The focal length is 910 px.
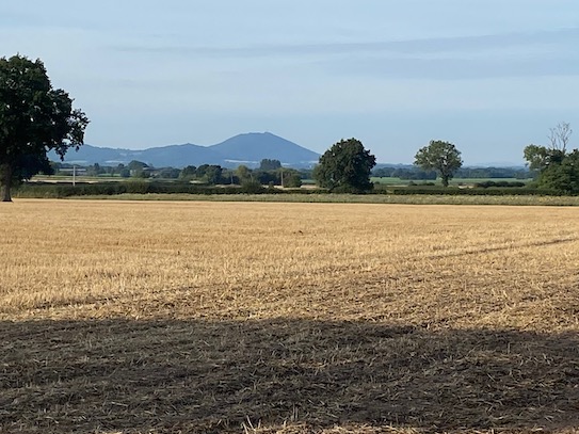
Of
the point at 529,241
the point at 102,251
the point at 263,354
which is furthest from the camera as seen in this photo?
the point at 529,241

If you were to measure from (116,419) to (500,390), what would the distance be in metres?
3.35

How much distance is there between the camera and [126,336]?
1017 cm

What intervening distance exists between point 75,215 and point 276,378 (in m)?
37.3

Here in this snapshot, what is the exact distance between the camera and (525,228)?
34.7 meters

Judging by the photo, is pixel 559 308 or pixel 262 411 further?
pixel 559 308

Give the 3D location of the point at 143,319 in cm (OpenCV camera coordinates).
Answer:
(-184, 129, 1147)

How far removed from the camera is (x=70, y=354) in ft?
29.7

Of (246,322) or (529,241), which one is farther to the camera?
(529,241)

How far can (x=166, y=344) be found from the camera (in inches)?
379

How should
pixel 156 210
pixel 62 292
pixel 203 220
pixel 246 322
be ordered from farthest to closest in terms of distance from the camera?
pixel 156 210, pixel 203 220, pixel 62 292, pixel 246 322

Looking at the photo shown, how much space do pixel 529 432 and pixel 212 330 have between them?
477cm

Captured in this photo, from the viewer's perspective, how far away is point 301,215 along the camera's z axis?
46455 mm

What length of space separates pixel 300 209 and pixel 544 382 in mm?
49436

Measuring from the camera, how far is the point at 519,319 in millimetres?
11879

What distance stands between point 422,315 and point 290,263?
752 centimetres

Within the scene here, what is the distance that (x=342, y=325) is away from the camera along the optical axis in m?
11.1

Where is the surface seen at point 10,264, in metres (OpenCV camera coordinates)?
(-5.87, 1.01, 19.02)

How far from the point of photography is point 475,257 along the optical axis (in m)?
21.5

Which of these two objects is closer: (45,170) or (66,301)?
(66,301)

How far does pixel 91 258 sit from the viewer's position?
20798 mm

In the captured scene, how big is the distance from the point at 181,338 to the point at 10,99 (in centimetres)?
5878

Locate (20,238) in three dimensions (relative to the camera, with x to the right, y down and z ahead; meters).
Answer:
(-8.03, 0.64, 27.04)
